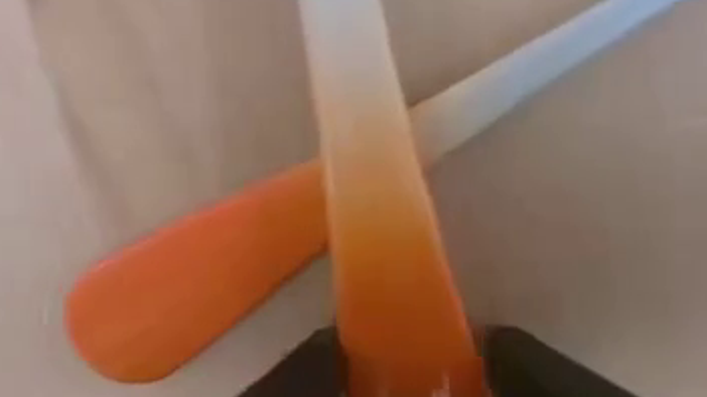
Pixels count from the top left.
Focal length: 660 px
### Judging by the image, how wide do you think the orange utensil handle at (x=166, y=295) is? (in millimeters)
17 mm

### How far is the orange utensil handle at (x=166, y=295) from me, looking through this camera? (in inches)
3.8 in

